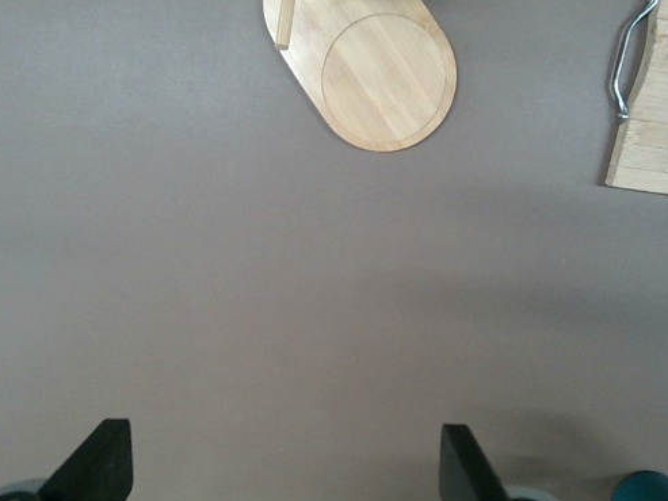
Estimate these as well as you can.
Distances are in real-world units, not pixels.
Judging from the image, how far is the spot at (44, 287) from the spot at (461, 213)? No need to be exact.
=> About 467 mm
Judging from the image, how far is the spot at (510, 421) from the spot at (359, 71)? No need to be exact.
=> About 419 mm
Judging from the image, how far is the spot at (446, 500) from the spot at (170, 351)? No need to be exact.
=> About 503 mm
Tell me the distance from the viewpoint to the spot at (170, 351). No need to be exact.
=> About 594 mm
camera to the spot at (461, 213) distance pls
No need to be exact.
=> About 548 mm
